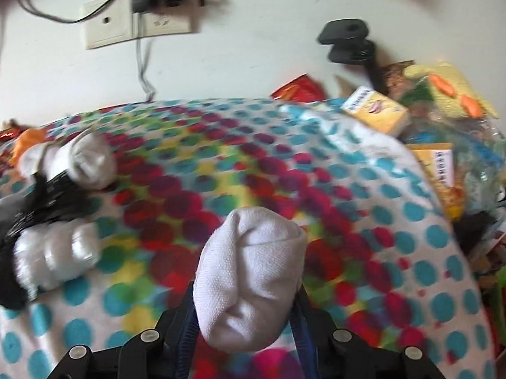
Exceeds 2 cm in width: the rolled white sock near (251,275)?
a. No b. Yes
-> b
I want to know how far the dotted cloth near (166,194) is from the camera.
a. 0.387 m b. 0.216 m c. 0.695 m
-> b
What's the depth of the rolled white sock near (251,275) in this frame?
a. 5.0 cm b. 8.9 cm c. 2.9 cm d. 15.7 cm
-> b
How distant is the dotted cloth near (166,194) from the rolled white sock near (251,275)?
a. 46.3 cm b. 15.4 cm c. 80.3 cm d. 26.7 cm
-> b
